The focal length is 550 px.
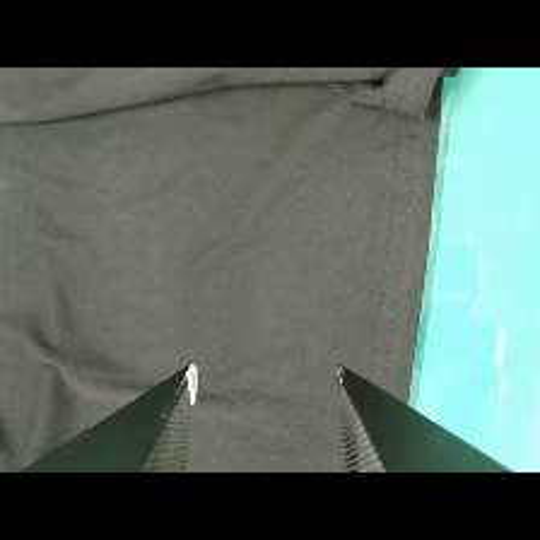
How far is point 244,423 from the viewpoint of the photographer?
34.0cm

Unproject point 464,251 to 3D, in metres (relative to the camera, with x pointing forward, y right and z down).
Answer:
(0.293, 0.122, -0.026)

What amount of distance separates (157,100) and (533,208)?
8.74 inches

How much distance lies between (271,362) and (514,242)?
0.147m

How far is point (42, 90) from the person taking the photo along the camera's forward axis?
359 millimetres

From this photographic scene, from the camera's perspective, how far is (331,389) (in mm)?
321

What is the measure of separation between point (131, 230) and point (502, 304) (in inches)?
8.74

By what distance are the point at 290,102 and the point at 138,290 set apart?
0.486 feet

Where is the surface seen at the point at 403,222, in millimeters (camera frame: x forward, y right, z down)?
(301, 92, -42)

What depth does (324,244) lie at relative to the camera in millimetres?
317

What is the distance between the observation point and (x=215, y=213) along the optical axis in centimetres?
33.6

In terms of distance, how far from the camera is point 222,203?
13.15 inches

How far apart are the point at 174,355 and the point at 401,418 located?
23.5 centimetres

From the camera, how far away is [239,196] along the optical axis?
0.330 metres

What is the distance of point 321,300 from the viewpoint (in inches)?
12.57

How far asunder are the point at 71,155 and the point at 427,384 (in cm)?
26.4

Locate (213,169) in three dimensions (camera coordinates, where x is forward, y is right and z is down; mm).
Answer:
(334, -13, -79)

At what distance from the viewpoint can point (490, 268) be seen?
0.290 meters
